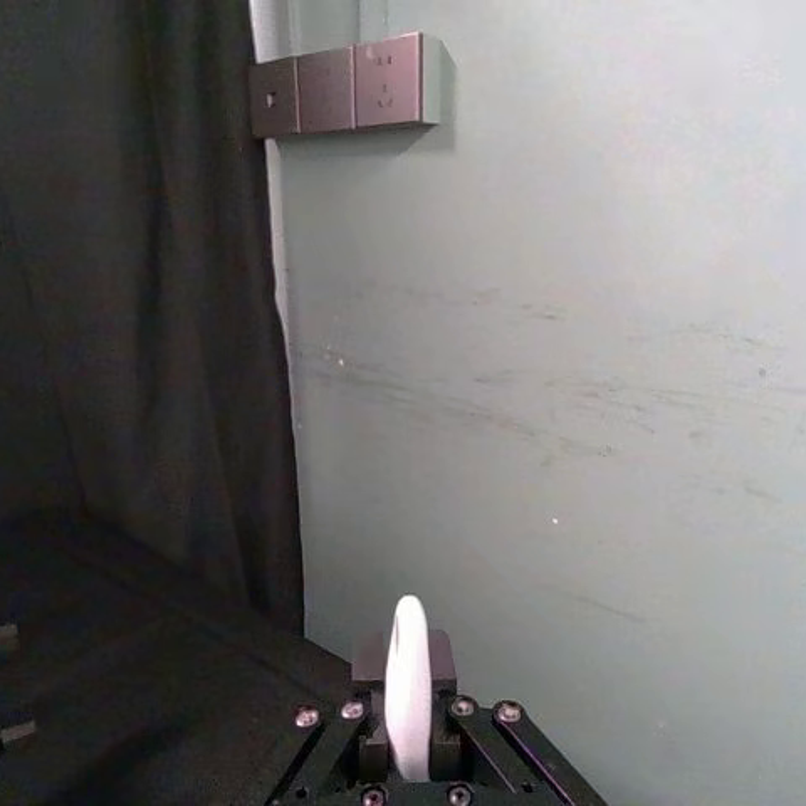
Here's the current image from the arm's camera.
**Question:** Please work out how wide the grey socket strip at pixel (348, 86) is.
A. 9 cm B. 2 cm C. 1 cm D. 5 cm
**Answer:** A. 9 cm

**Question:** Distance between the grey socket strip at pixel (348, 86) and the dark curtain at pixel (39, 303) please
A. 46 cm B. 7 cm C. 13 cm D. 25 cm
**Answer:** A. 46 cm

